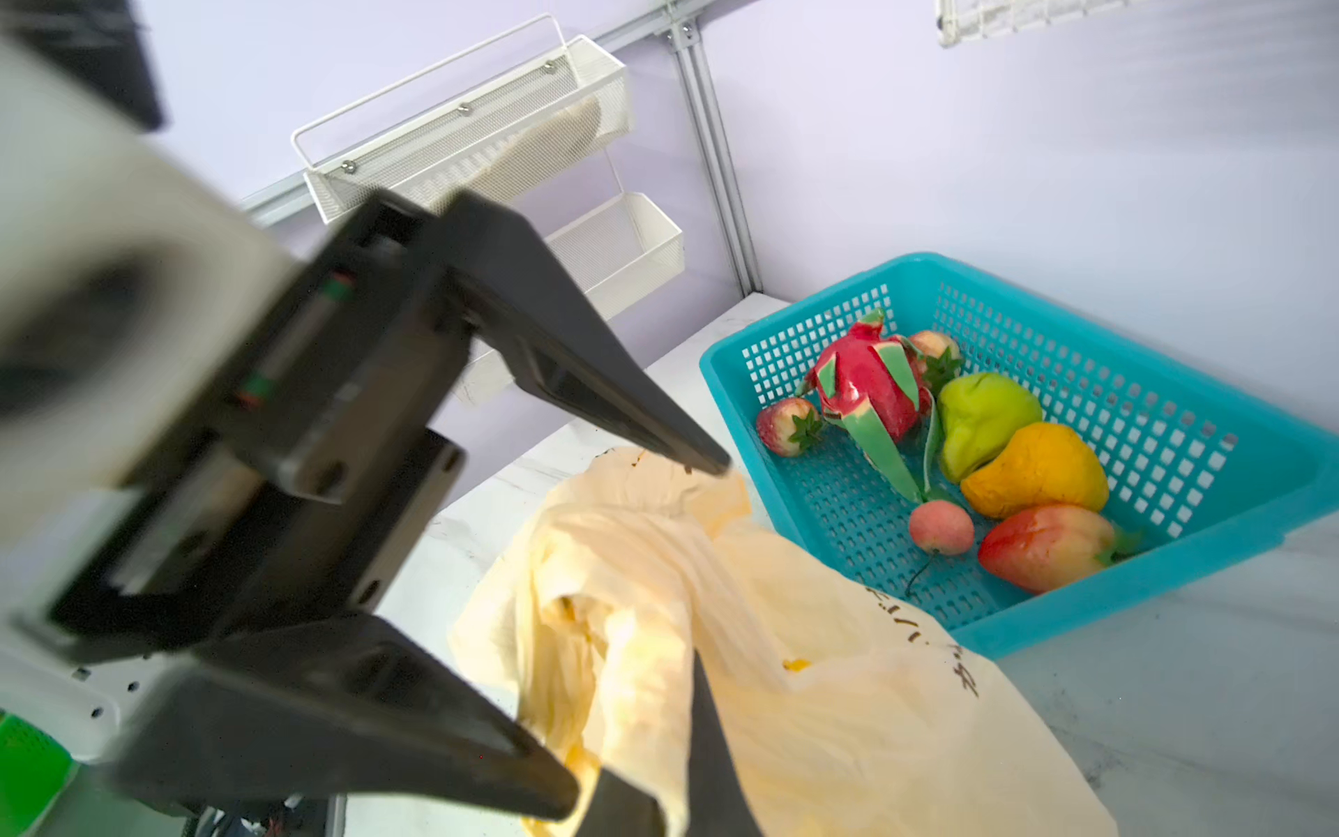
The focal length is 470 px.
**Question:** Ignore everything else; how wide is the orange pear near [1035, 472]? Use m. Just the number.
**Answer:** 0.054

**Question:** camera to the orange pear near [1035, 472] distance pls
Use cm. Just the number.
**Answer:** 32.4

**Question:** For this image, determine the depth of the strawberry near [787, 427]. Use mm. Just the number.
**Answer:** 462

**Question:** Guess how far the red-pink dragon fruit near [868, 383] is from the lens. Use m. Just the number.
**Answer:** 0.412

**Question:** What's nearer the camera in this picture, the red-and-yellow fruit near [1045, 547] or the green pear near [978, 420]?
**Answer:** red-and-yellow fruit

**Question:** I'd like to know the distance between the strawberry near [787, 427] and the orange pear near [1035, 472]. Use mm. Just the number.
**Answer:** 194

